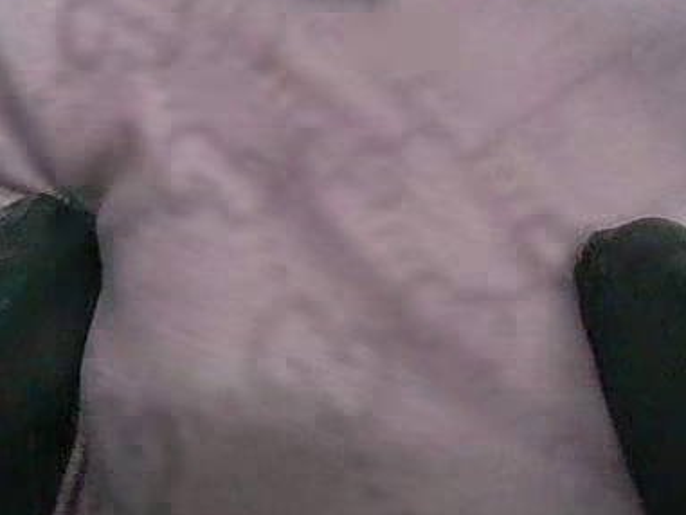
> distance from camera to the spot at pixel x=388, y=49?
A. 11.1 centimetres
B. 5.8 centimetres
A
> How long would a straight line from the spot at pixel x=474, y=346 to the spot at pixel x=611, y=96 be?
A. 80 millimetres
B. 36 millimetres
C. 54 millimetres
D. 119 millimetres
C
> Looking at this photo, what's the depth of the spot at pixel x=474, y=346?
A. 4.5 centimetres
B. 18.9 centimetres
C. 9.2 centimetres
C
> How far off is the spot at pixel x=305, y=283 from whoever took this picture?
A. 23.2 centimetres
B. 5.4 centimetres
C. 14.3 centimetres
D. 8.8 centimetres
D
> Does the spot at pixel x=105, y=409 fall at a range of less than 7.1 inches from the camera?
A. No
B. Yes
B
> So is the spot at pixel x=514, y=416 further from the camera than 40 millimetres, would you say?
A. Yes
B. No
A
